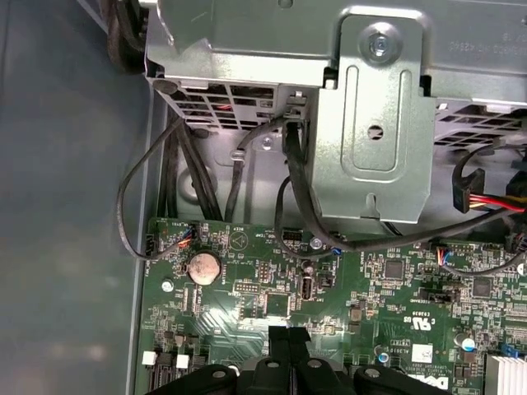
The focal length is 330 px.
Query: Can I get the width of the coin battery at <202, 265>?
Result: 2.2 cm
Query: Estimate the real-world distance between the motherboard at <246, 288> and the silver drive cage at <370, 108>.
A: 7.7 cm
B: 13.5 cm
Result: B: 13.5 cm
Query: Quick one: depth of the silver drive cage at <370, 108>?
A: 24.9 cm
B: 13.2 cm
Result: B: 13.2 cm
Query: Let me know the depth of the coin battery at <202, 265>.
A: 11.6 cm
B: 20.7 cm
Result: B: 20.7 cm
